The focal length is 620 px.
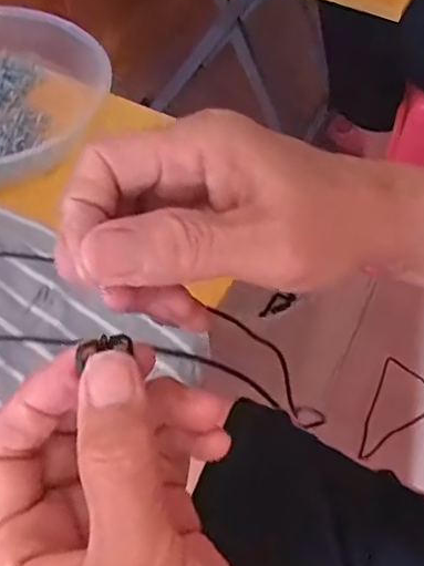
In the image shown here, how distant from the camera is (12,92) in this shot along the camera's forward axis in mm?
545

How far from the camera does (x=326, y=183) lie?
8.00 inches

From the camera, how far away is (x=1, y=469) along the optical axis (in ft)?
0.623

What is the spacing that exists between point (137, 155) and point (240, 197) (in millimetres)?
37

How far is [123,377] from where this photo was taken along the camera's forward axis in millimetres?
188

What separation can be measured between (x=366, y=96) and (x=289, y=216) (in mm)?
816

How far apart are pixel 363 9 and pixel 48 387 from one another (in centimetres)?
64.9

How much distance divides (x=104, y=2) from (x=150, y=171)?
94.0cm

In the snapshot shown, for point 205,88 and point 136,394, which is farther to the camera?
point 205,88

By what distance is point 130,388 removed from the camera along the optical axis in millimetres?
187

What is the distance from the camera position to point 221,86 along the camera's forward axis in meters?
1.107

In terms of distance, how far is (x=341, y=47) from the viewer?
33.73 inches

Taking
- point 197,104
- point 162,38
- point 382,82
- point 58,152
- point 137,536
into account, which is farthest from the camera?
point 197,104

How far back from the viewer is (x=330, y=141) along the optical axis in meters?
1.236

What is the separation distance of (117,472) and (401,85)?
0.847 m

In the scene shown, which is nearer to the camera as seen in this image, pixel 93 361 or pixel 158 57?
pixel 93 361

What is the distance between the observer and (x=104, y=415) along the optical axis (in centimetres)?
18.0

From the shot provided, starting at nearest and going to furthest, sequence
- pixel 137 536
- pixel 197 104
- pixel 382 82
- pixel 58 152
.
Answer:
pixel 137 536 < pixel 58 152 < pixel 382 82 < pixel 197 104

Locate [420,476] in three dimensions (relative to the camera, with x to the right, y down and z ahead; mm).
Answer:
(319, 294, 969)

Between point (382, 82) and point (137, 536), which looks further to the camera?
point (382, 82)

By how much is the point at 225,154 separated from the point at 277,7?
926mm

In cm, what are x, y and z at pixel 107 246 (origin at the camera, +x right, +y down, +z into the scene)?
(-3.1, -1.1, 18.5)

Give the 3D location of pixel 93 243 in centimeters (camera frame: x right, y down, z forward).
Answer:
(-3.5, -1.2, 18.5)
